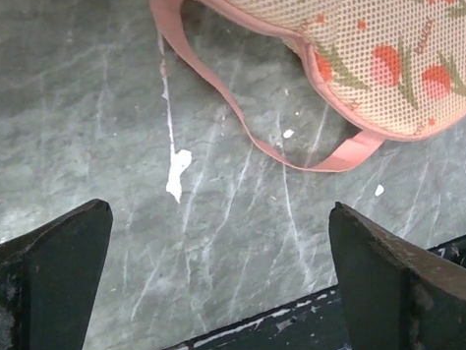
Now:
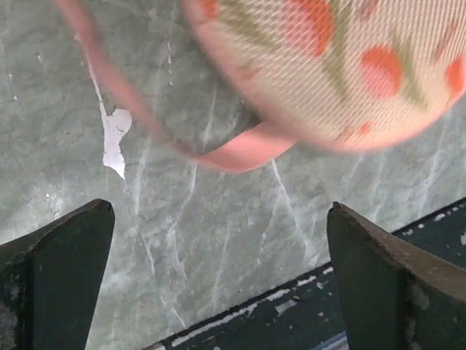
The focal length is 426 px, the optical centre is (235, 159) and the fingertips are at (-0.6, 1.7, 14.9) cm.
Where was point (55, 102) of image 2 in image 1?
[141, 140]
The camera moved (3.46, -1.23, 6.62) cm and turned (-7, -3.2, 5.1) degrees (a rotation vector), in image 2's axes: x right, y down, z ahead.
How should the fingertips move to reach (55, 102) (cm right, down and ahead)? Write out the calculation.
In image 1: (141, 140)
Lens distortion: small
Without the rotation = (141, 140) rotated by (7, 3.2, -5.1) degrees = (161, 95)
Parallax in x = 161 - 55 = 106 px
Pixels from centre = 161 - 235 = -74 px
Depth = (focal length * move right - pixels from centre * move ahead) / parallax = (426 * 3.46 - (-74) * 6.62) / 106 = (1473.96 - (-489.88)) / 106 = 1963.84 / 106 = 18.5 cm
Right of the camera = (x - centre x) * depth / focal length = (55 - 235) * 18.5 / 426 = -7.8 cm
Down from the camera = (y - centre y) * depth / focal length = (102 - 159) * 18.5 / 426 = -2.5 cm
From the fingertips = (right, down, depth) - fingertips = (-7.8, -2.5, 18.5) - (-0.6, 1.7, 14.9) = (-7.2, -4.2, 3.6) cm
Would closing now pinch that exact spot? no
